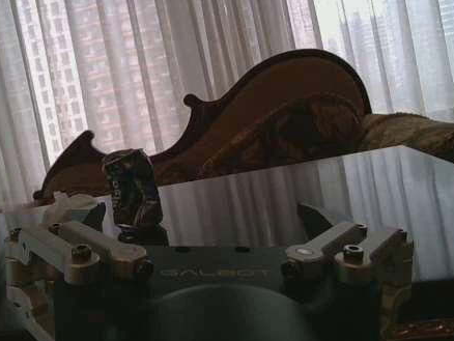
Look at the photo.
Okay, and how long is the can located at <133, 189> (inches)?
3.7 inches
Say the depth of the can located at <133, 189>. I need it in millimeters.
492 millimeters
